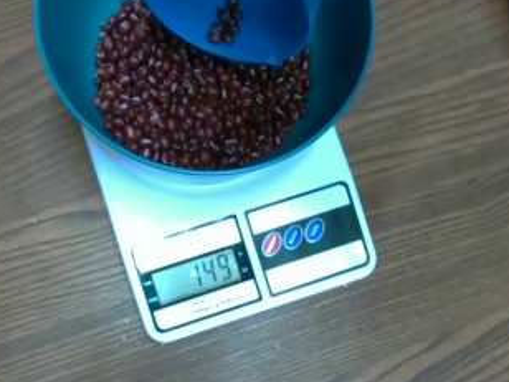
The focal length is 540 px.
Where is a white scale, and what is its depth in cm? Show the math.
Position in the image: (250, 253)
Endpoints: (118, 239), (348, 169)
Apparent span = √((348 − 118)² + (239 − 169)²) = 240 px
Physical span ≈ 15.2 cm
Distance = focal length × physical span / apparent span = 540 × 15.2 / 240 = 34.2 cm
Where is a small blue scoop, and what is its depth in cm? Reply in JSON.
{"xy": [225, 4], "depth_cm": 27.6}
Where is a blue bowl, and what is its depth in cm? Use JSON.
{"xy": [66, 78], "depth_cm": 27.5}
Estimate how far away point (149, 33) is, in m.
0.309
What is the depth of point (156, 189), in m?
0.333
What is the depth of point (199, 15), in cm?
27.7
